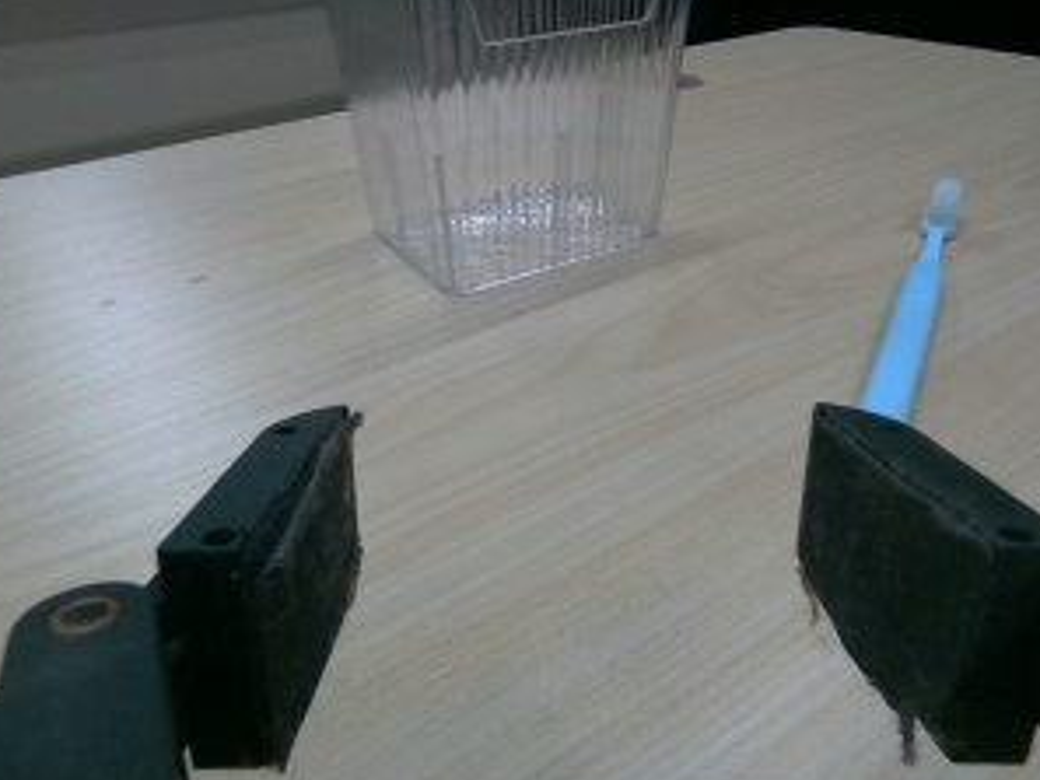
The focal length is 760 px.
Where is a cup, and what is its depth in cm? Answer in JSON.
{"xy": [512, 124], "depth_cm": 24.3}
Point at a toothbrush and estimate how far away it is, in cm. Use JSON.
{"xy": [915, 306], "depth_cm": 24.2}
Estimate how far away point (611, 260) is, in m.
0.29
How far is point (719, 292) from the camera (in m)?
0.27
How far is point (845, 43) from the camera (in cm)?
68.1
